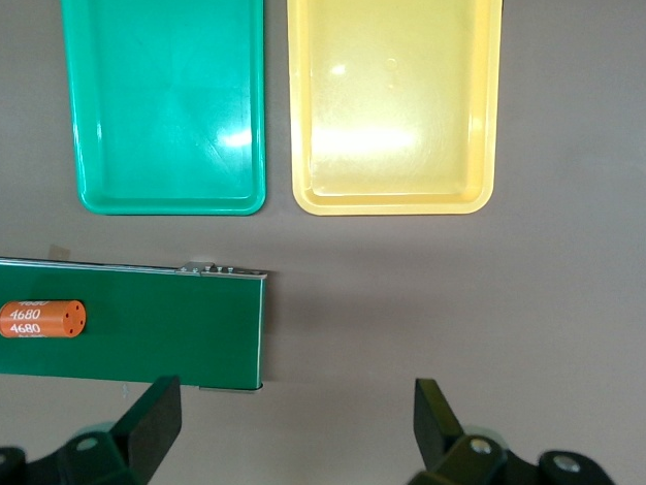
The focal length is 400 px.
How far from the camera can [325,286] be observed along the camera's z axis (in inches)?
22.47

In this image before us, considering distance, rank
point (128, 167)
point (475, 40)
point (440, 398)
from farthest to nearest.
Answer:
1. point (128, 167)
2. point (475, 40)
3. point (440, 398)

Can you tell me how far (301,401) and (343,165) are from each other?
1.156 ft

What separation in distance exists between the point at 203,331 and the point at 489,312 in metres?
0.398

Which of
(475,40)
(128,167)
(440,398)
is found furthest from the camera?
(128,167)

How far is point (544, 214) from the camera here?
55.0cm

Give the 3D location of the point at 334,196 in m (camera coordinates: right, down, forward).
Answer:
(0.016, -0.063, 0.553)

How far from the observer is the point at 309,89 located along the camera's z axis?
0.530 metres

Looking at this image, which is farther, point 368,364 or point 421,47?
point 368,364

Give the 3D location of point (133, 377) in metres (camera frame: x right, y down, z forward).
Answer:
(-0.249, 0.177, 0.523)

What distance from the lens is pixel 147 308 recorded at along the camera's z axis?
511mm

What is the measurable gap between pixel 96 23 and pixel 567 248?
71.0cm

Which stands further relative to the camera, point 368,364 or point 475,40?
point 368,364

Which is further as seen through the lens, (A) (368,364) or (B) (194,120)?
(A) (368,364)

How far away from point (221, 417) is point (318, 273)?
0.267 m

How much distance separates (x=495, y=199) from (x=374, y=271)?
19.6cm

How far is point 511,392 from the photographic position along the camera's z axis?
0.589 meters

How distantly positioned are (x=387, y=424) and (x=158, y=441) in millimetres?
535

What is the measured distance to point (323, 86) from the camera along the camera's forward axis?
1.741 feet

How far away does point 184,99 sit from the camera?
0.538 metres

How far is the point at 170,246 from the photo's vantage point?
56.7 cm

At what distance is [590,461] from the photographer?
9.6 cm

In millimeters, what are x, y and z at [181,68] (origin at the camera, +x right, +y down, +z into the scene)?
(-190, -233, 532)
